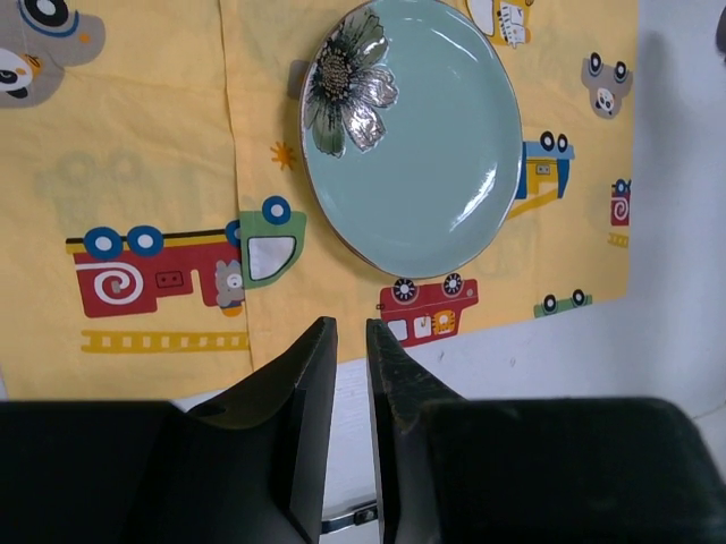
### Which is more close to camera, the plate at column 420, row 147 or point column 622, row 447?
point column 622, row 447

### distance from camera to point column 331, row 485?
334 millimeters

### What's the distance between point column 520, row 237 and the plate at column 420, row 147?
139 millimeters

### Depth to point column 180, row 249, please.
266 millimeters

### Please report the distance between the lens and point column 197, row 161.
264 millimeters

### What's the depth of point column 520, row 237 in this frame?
408 millimeters

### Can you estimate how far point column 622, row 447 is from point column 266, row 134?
282 millimeters

